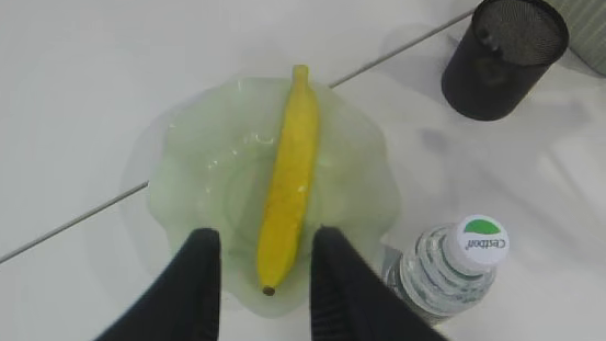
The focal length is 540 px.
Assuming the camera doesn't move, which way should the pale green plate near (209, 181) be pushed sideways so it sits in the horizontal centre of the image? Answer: right
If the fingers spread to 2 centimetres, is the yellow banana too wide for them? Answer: Yes
